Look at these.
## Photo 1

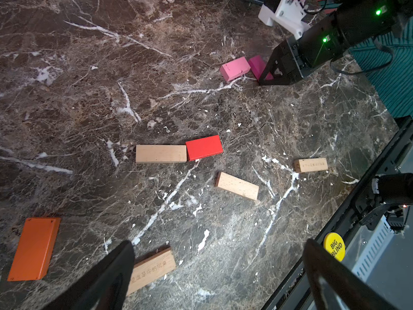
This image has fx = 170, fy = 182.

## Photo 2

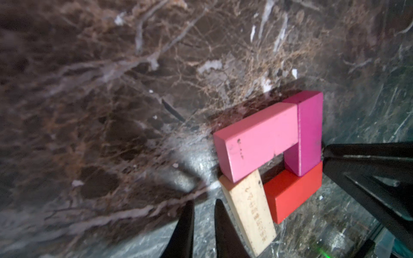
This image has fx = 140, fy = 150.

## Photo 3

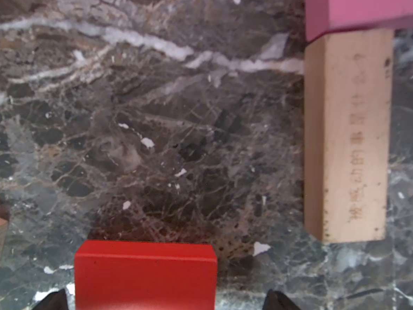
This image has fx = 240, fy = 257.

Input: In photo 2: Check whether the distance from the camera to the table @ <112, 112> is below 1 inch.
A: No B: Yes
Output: A
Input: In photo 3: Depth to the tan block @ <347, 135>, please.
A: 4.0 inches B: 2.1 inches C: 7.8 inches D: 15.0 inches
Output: A
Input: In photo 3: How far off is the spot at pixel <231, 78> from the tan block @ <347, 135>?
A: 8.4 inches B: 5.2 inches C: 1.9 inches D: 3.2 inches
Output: C
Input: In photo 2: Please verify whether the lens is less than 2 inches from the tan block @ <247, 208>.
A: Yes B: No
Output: B
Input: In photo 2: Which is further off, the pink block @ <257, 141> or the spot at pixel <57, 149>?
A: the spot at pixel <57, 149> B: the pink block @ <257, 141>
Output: B
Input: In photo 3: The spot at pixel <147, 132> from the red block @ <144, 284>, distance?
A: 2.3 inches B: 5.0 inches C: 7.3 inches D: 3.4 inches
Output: A
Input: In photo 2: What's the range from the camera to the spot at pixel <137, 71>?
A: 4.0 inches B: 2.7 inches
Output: B
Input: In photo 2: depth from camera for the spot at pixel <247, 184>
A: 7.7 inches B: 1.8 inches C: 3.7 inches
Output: C
